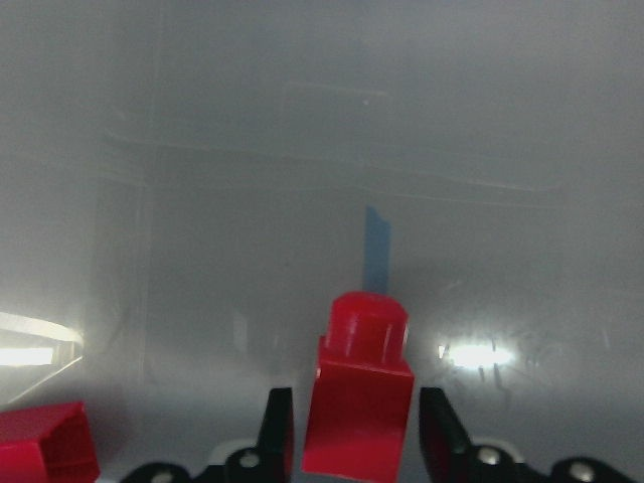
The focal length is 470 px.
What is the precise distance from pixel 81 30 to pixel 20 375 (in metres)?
0.135

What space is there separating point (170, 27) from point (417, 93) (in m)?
0.096

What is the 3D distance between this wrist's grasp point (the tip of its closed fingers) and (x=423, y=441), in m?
0.023

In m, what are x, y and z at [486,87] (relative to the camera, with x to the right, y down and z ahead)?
(0.061, -0.058, 0.176)

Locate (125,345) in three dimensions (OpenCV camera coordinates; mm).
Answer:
(-79, 41, 182)

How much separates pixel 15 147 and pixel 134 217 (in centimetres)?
5.2

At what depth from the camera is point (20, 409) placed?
18.2cm

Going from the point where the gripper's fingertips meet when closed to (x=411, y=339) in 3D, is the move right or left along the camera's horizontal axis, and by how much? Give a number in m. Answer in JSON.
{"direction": "right", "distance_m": 0.021}

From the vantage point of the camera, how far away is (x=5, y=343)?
0.181 metres

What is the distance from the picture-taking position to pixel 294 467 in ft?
0.607

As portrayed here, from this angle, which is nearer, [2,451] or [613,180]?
[2,451]

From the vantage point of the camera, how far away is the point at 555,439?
18.6cm

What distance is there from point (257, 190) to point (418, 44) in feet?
0.269

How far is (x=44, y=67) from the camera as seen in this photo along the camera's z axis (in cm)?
17.5

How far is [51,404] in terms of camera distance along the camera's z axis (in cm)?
18.3

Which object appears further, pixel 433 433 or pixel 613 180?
pixel 613 180

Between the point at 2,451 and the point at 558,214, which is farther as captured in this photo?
the point at 558,214

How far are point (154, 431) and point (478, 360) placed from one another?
131 mm

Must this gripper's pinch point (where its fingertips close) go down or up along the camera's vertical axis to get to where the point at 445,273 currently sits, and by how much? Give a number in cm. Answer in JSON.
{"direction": "up", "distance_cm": 4.6}

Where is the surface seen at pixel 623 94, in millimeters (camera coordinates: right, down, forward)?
(113, -56, 177)

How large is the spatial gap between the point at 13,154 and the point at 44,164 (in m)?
0.013

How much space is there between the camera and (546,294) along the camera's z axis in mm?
182

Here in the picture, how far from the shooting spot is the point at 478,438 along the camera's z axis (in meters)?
0.186

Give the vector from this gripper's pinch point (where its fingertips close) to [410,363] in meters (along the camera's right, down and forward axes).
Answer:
(0.021, -0.010, 0.023)

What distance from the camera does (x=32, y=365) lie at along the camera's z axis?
0.182 meters
